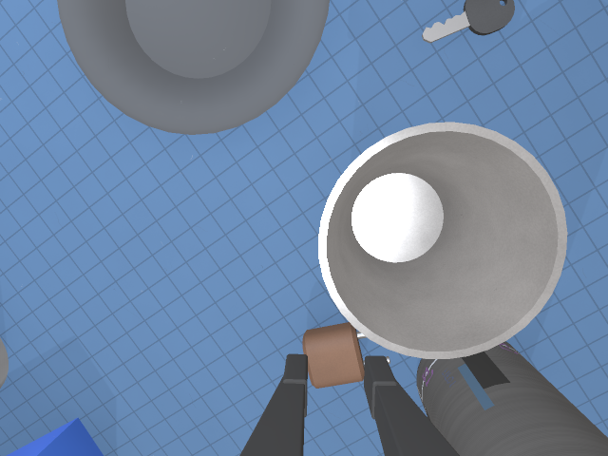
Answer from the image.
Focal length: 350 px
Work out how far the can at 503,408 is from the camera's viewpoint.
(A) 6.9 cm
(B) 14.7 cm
B
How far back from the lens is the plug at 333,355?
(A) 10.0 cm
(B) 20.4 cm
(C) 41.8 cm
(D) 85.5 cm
B
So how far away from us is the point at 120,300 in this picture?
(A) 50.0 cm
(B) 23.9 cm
B
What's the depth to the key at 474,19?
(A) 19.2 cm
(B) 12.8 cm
A
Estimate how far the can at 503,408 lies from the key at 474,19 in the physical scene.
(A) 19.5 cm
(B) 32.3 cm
A
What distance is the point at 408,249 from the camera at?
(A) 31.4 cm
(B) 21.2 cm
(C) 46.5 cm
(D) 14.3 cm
B
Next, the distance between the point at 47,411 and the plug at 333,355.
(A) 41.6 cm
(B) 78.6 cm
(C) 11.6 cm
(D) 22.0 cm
D
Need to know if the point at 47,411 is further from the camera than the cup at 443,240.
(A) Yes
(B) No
A
